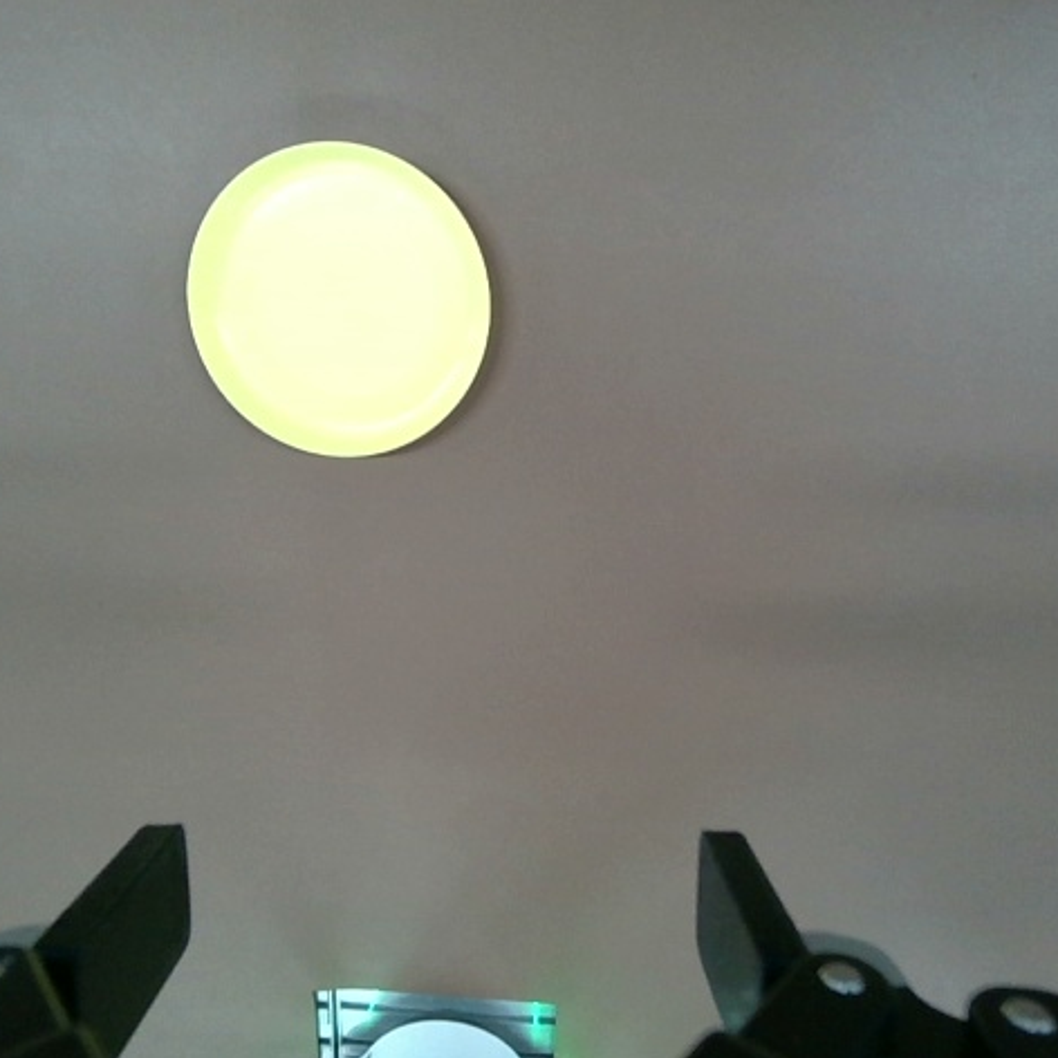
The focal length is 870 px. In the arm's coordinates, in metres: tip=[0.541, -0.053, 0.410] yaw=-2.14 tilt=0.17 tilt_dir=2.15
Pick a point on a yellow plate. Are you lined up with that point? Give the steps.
Yellow plate: pixel (337, 285)
Where the gripper would land: (532, 456)
Offset right in the picture: about -0.119 m
Offset up in the picture: about 0.108 m
Picture right, in the arm's axes = (cos(yaw), sin(yaw)) = (cos(-2.14), sin(-2.14)) = (-0.539, -0.842)
Picture up, in the arm's axes = (-sin(yaw), cos(yaw)) = (0.842, -0.539)
Move = offset right * picture right + offset up * picture up = -0.119 * (-0.539, -0.842) + 0.108 * (0.842, -0.539) = (0.155, 0.042) m
New position = tip + move = (0.541, -0.053) + (0.155, 0.042) = (0.696, -0.011) m
Distance to move = sqrt(0.155^2 + 0.042^2) = 0.161 m
Lined up (within 0.02 m)? 0.161 >= 0.02, so no
